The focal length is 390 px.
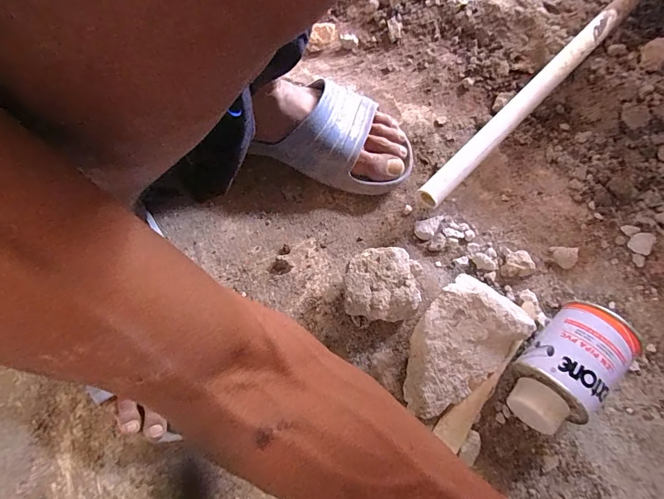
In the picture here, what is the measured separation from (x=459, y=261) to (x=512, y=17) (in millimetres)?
355

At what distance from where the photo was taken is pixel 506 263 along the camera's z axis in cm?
40.7

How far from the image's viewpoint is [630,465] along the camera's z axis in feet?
1.07

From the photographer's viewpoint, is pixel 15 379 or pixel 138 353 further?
pixel 15 379

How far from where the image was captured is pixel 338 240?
1.408 feet

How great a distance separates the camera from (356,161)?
0.42 metres

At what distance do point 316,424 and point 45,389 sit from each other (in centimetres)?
30.4

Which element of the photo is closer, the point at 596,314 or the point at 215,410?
the point at 215,410

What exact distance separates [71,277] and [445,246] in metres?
0.37

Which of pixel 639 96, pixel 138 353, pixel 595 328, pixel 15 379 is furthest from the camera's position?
pixel 639 96

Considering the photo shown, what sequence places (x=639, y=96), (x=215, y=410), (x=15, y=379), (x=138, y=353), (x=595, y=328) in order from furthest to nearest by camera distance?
1. (x=639, y=96)
2. (x=15, y=379)
3. (x=595, y=328)
4. (x=215, y=410)
5. (x=138, y=353)

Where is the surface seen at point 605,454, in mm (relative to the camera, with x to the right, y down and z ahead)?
(233, 175, 330)

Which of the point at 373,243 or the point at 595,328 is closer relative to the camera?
the point at 595,328

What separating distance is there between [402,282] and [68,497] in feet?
1.09

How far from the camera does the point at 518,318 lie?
13.44 inches

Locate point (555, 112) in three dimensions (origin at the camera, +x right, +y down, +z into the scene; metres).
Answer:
(0.287, -0.177, 0.497)

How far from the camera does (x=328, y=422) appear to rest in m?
0.19

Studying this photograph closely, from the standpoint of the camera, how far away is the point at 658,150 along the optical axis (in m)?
0.45

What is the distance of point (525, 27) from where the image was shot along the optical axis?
0.52m

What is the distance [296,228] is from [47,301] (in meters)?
0.32

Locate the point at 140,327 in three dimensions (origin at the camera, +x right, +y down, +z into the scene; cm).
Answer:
(-6.7, 2.7, 13.4)

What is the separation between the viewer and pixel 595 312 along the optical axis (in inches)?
12.96

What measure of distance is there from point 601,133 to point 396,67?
0.27m
